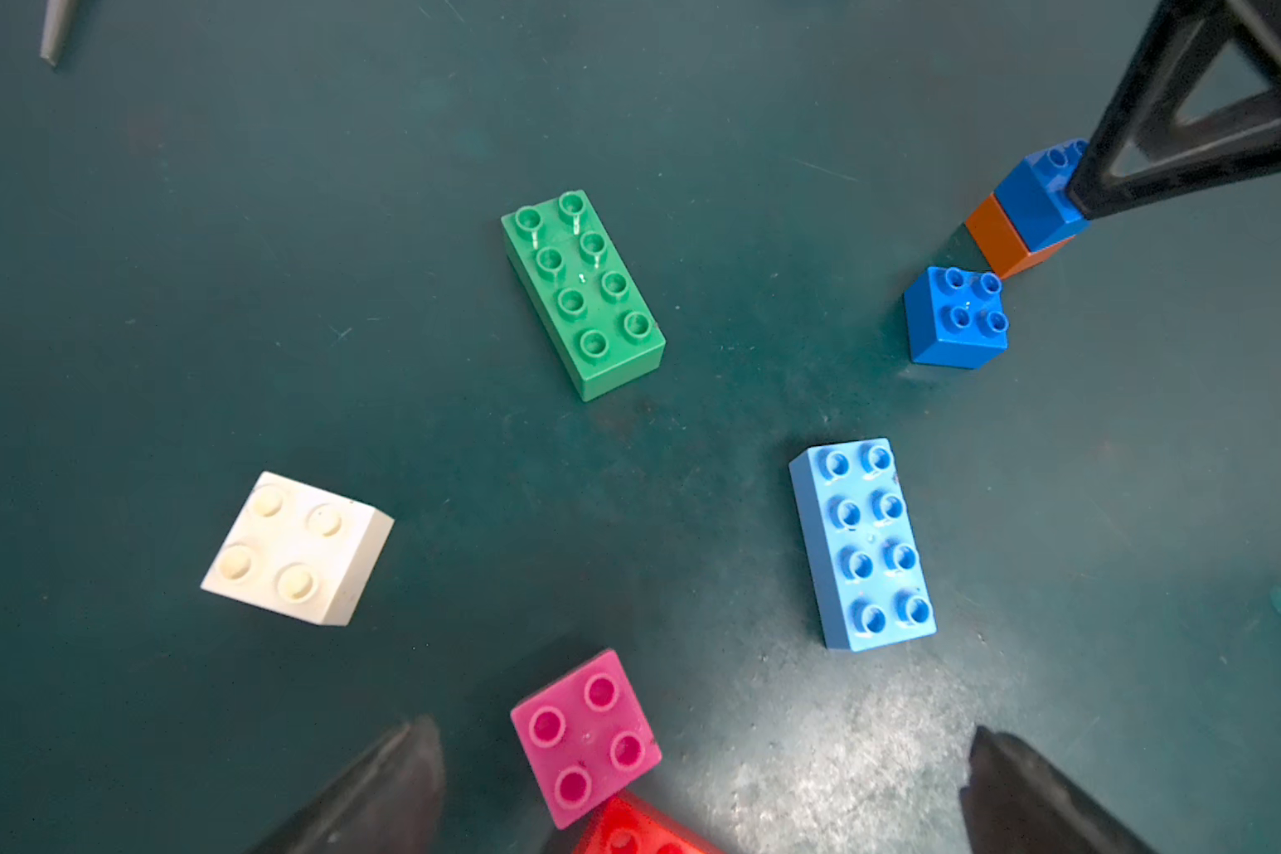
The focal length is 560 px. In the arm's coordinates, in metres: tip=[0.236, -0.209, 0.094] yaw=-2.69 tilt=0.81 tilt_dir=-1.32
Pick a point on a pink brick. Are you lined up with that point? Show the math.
Pink brick: pixel (582, 726)
Going straight down, the gripper lands at: (651, 717)
Gap right in the picture ~ -0.020 m
Gap up in the picture ~ 0.000 m
Picture right, in the arm's axes = (cos(yaw), sin(yaw)) = (cos(-2.69), sin(-2.69)) = (-0.900, -0.436)
Picture up, in the arm's axes = (-sin(yaw), cos(yaw)) = (0.436, -0.900)
Move = gap right * picture right + gap up * picture up = -0.020 * (-0.900, -0.436) + 0.000 * (0.436, -0.900) = (0.018, 0.009) m
Goal = tip + move = (0.236, -0.209) + (0.018, 0.009) = (0.254, -0.200) m
Distance to move = sqrt(0.018**2 + 0.009**2) = 0.02012 m
Lined up (within 0.02 m)? 0.02012 >= 0.02, so no
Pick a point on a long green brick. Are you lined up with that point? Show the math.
Long green brick: pixel (604, 332)
Going straight down, the gripper lands at: (651, 717)
Gap right in the picture ~ -0.021 m
Gap up in the picture ~ 0.112 m
Picture right, in the arm's axes = (cos(yaw), sin(yaw)) = (cos(-2.69), sin(-2.69)) = (-0.900, -0.436)
Picture up, in the arm's axes = (-sin(yaw), cos(yaw)) = (0.436, -0.900)
Move = gap right * picture right + gap up * picture up = -0.021 * (-0.900, -0.436) + 0.112 * (0.436, -0.900) = (0.068, -0.092) m
Goal = tip + move = (0.236, -0.209) + (0.068, -0.092) = (0.304, -0.301) m
Distance to move = sqrt(0.068**2 + (-0.092)**2) = 0.114 m
Lined up (within 0.02 m)? 0.114 >= 0.02, so no
